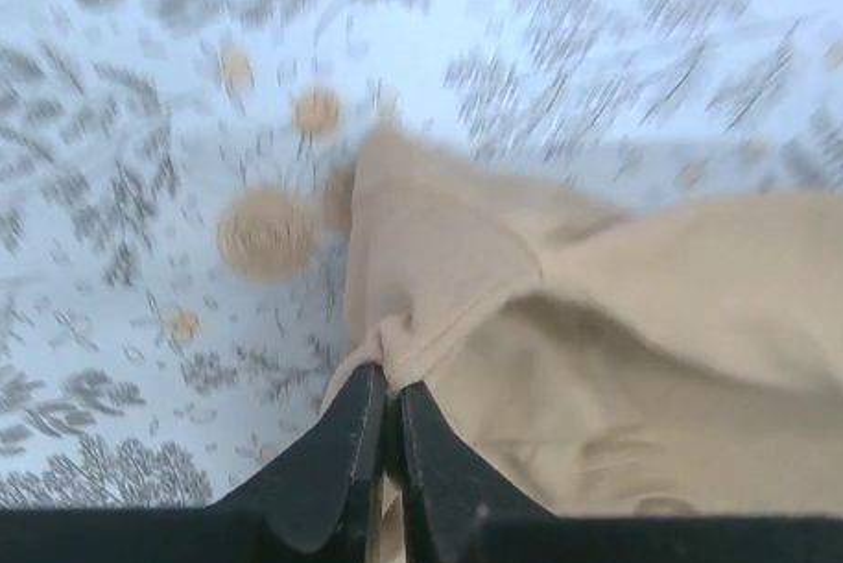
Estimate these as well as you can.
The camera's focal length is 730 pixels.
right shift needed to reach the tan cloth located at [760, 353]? Yes
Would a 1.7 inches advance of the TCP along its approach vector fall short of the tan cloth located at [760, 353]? Yes
